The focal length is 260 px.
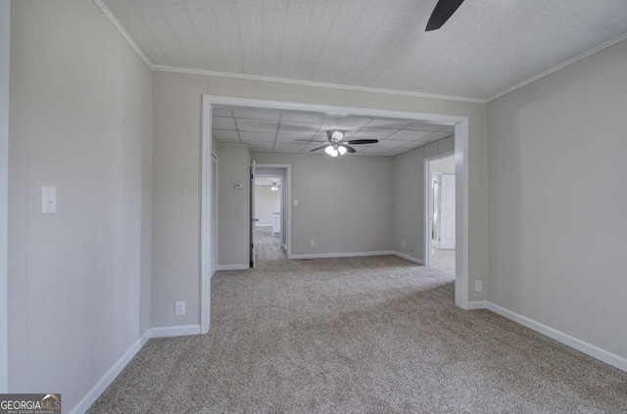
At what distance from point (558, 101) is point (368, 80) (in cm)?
175

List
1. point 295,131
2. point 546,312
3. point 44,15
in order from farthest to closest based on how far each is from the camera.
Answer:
point 295,131
point 546,312
point 44,15

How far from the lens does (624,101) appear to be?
197cm

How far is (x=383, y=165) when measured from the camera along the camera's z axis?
6504 mm

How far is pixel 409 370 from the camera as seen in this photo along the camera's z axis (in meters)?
1.96

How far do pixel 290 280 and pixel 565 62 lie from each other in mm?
4129

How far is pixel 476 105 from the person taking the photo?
317 centimetres

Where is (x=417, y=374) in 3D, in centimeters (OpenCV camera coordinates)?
(76, 123, 192)

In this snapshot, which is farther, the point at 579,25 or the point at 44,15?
the point at 579,25

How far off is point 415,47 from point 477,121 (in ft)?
5.17

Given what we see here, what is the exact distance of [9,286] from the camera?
42.4 inches

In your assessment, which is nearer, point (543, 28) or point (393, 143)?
point (543, 28)

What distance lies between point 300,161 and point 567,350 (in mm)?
5114

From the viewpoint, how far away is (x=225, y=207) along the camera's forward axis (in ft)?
16.5

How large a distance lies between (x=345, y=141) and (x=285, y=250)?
145 inches

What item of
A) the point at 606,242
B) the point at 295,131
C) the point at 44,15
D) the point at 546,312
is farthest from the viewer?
the point at 295,131

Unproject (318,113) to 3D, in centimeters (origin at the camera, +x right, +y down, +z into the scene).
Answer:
(6, -102, 284)

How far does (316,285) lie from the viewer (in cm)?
407

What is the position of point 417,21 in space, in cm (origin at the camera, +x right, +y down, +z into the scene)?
(73, -129, 182)

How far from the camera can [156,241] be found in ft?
7.98

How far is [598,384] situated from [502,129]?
2411mm

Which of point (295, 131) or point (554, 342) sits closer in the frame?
point (554, 342)

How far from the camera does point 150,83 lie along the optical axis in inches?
95.7
